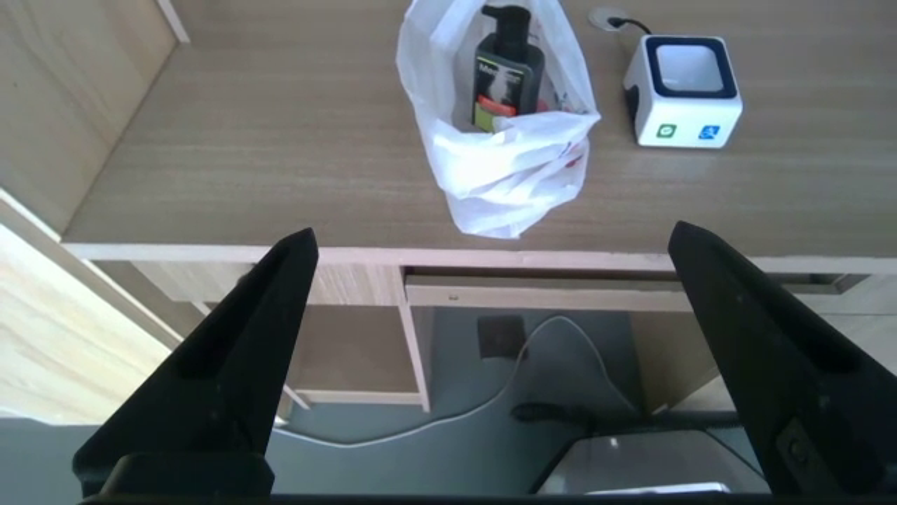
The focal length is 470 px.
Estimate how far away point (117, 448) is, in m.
0.07
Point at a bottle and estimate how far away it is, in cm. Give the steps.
Position in the image: (509, 62)
Edges: (475, 67), (543, 70)
Apparent size = √((543 − 475)² + (70 − 67)²) = 68 px
True size ≈ 6.4 cm
Distance = focal length × true size / apparent size = 470 × 6.4 / 68 = 44.2 cm
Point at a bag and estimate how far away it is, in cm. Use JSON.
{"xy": [509, 173], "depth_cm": 38.0}
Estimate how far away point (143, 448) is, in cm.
7.0
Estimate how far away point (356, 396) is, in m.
0.98
